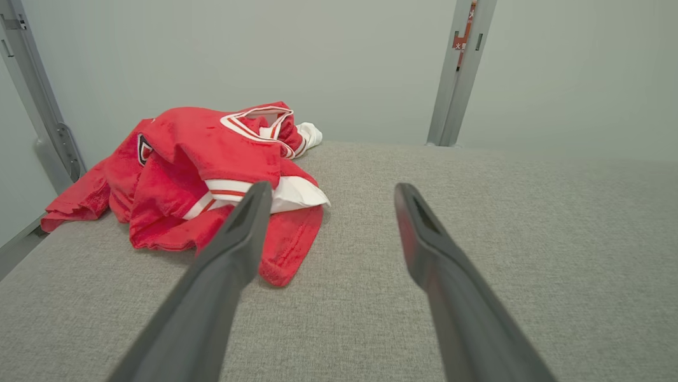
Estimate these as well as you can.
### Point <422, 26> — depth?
647 millimeters, roughly.

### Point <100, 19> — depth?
641 millimeters, roughly.

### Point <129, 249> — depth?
271 millimeters, roughly.

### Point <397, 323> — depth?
225 millimeters, roughly.

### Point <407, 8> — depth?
629 millimeters, roughly.

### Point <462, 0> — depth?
619 millimeters, roughly.

